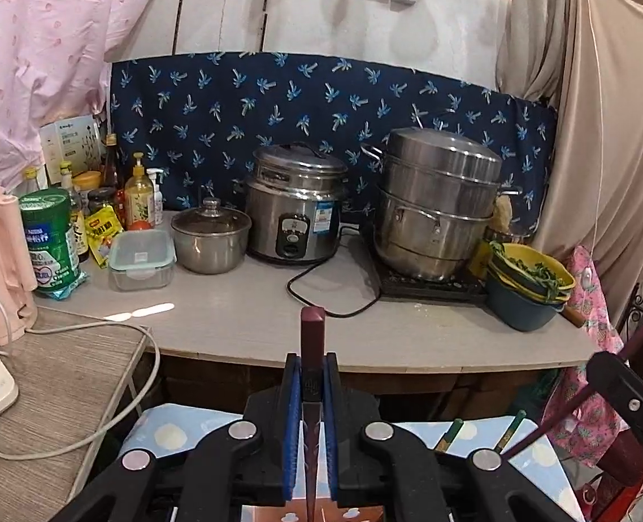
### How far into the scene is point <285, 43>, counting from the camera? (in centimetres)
92.2 centimetres.

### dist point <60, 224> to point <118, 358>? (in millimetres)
303 millimetres.

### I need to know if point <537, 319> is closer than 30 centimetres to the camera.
No.

